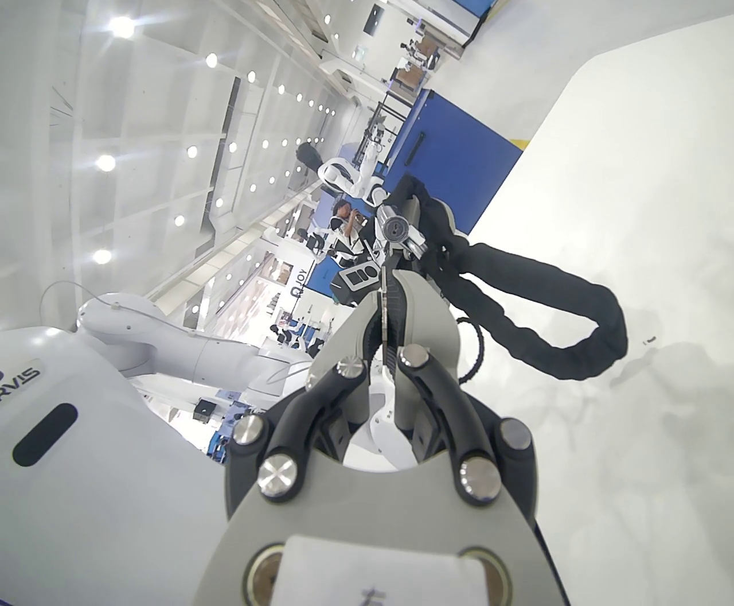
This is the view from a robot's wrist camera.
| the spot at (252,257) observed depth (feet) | 18.3 |
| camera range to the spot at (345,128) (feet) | 19.9 |
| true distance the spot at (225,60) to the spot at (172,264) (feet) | 10.6 |
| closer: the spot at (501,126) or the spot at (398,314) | spot at (398,314) |
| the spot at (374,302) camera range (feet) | 0.4 |
